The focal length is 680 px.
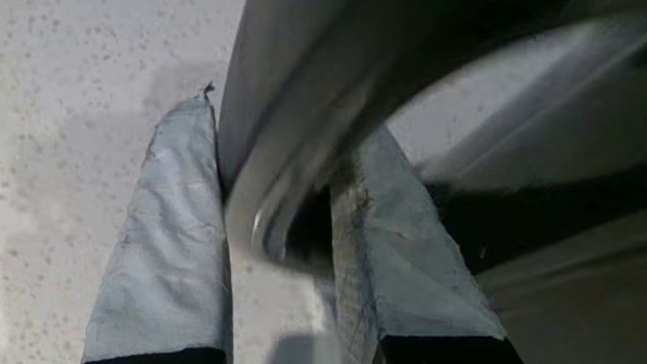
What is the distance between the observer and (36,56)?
1.025 feet

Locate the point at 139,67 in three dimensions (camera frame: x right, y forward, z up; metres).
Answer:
(-0.090, 0.314, 0.055)

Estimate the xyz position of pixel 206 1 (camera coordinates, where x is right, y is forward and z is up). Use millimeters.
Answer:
(-60, 329, 91)

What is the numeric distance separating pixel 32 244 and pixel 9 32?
0.114 metres

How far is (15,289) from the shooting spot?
0.272 m

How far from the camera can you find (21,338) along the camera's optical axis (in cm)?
26.5

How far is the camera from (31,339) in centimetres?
26.5

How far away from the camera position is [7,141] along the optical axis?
295 millimetres

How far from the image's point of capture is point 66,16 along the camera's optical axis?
322 millimetres

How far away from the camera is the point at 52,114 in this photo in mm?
302

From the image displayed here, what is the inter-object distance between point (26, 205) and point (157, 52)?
3.80 inches

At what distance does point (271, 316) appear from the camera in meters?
0.277

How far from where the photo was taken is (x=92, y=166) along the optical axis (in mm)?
294

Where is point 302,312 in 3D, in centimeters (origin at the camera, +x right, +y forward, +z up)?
(-1.0, 27.8, -5.4)
